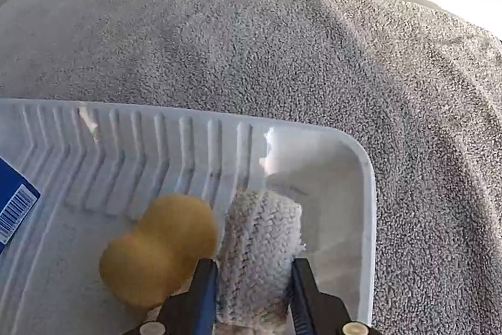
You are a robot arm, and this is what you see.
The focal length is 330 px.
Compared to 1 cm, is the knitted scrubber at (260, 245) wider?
yes
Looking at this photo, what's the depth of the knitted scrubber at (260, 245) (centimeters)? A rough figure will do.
11
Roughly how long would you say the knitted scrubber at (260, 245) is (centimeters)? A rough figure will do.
5
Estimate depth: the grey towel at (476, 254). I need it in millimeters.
153
